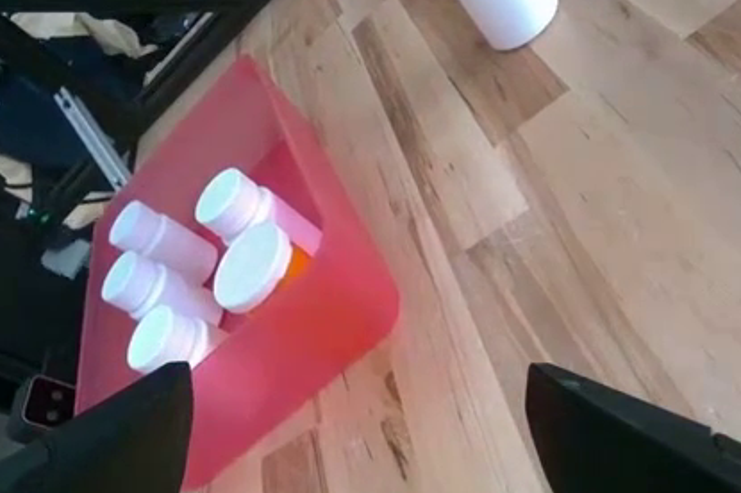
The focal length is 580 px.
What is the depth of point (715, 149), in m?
0.21
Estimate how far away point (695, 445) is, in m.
0.07
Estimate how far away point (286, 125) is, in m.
0.33
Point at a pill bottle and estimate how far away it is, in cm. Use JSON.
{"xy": [147, 233], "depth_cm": 40.2}
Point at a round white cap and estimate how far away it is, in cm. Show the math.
Location: (134, 274)
Endpoints: (116, 305), (144, 257)
Size in pixels = √((144 - 116)² + (305 - 257)²) = 56 px
True size ≈ 3.4 cm
Depth = focal length × true size / size in pixels = 580 × 3.4 / 56 = 35.2 cm
